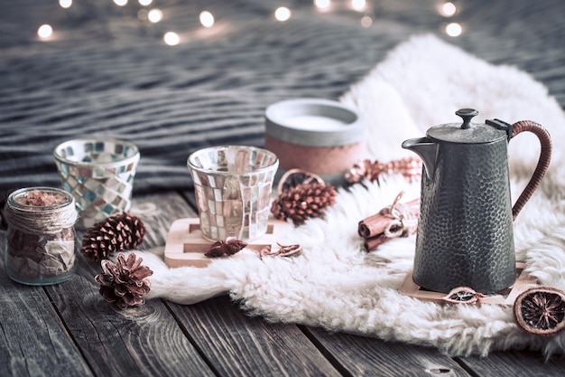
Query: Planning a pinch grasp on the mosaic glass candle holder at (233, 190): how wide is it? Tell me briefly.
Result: 9.7 cm
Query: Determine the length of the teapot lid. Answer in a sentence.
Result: That's around 7.3 cm.
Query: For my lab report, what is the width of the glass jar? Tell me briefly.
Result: 6.8 cm
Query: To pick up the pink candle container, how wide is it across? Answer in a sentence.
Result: I'd put it at 12.1 cm.
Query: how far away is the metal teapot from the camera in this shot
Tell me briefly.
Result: Around 113.2 cm.
